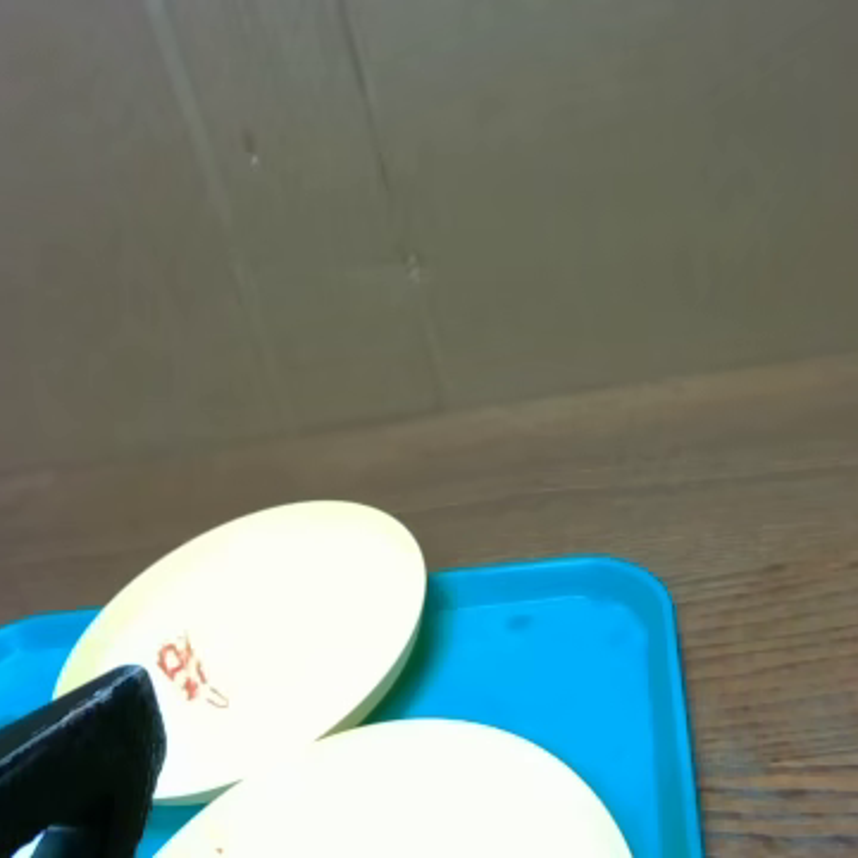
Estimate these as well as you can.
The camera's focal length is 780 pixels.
How far does the tray located at (558, 644) sit to either side of the jaws in mm?
Answer: 14 to the right
How far does the hand have to reach forward to get level with the tray located at (558, 644) in mm? Digits only.
Answer: 220
